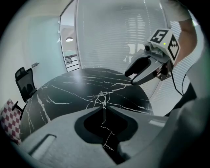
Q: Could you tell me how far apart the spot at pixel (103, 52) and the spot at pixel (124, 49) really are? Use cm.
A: 23.2 cm
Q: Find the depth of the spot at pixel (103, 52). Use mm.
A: 516 mm
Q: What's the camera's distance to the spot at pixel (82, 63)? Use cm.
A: 76.1 cm
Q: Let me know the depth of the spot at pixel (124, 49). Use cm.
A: 40.0 cm
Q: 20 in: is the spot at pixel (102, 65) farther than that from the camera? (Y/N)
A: Y
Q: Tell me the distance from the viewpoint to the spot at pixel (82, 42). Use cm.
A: 56.0 cm
